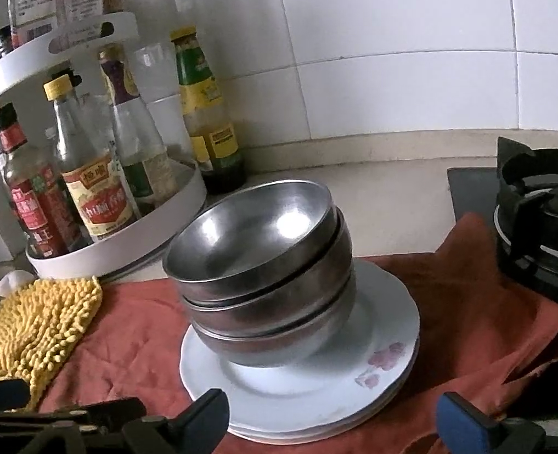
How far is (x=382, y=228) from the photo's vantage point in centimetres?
44.3

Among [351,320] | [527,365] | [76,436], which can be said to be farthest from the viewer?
[351,320]

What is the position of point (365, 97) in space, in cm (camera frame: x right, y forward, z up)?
(12.3, 59.0, 19.8)

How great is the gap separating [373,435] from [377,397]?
0.024m

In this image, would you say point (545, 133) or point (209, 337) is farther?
point (545, 133)

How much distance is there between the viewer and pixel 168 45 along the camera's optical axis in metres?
0.621

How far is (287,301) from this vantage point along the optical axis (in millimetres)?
217

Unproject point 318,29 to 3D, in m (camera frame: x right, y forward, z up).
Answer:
(0.049, 0.557, 0.294)

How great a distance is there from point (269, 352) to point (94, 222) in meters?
0.327

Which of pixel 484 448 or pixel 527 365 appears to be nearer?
pixel 484 448

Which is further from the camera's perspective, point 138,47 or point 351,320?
point 138,47

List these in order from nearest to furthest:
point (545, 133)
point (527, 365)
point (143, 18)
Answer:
point (527, 365)
point (545, 133)
point (143, 18)

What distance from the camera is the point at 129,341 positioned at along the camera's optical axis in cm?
37.6

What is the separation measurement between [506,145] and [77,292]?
0.531 metres

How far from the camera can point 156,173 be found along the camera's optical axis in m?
0.505

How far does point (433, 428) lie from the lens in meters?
0.211

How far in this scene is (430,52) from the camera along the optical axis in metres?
0.530

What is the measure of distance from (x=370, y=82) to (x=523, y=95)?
0.231 meters

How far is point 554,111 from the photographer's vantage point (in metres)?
0.507

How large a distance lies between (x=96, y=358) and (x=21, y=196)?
0.229m

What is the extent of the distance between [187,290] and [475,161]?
0.488m

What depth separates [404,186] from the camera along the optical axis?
52.6 cm

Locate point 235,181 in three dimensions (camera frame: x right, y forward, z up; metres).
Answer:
(-0.069, 0.643, 0.071)
